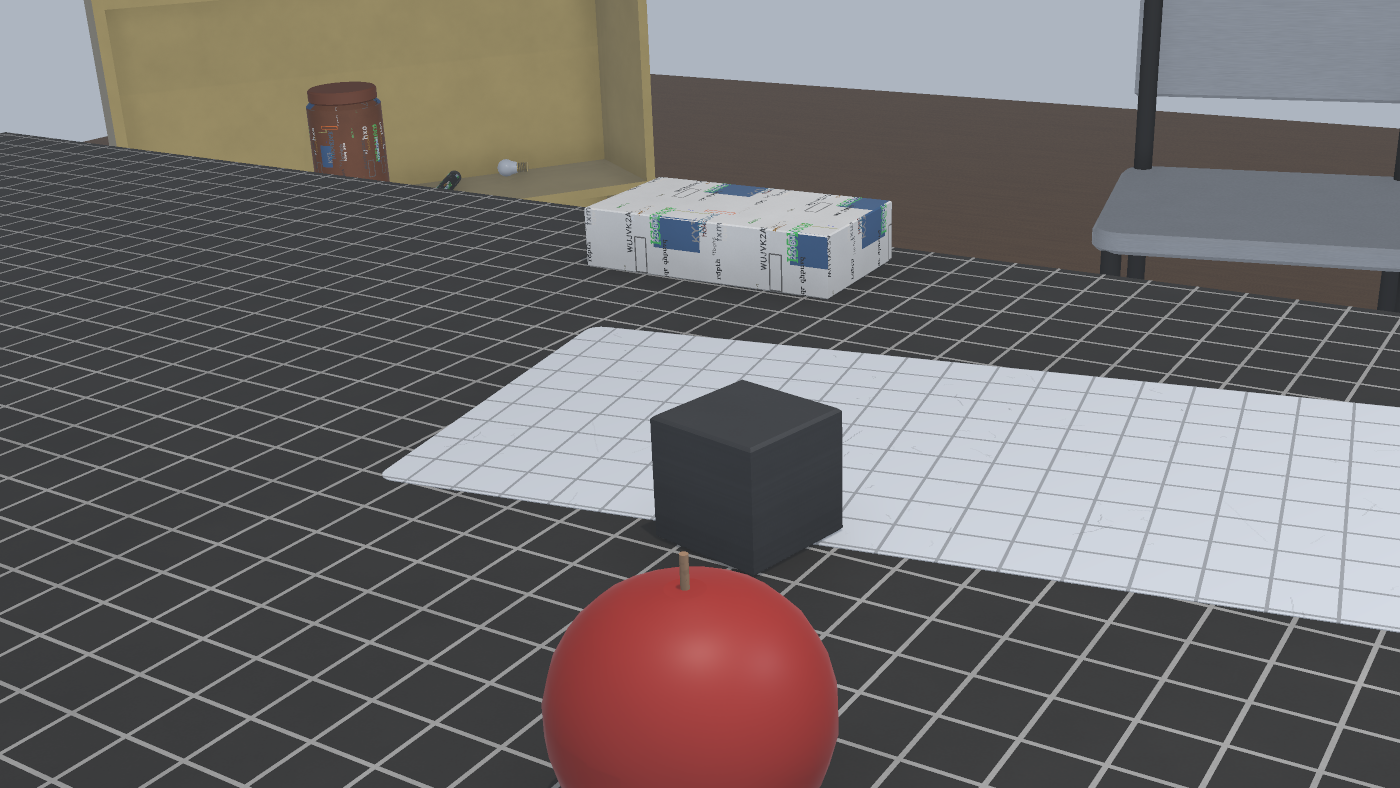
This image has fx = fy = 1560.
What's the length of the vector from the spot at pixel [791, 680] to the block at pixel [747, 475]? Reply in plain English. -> The spot at pixel [791, 680] and the block at pixel [747, 475] sit about 16.6 centimeters from each other.
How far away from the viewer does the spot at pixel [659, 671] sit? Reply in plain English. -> Seen from the camera, the spot at pixel [659, 671] lies at a depth of 38.7 centimeters.
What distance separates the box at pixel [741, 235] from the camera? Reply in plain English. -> The scene depth at the box at pixel [741, 235] is 88.7 centimeters.
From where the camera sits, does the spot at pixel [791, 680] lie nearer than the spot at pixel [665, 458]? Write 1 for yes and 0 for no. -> 1
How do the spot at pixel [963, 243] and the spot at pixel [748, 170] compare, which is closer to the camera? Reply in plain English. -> Depth-wise, of the spot at pixel [963, 243] and the spot at pixel [748, 170], the nearer is the spot at pixel [963, 243].
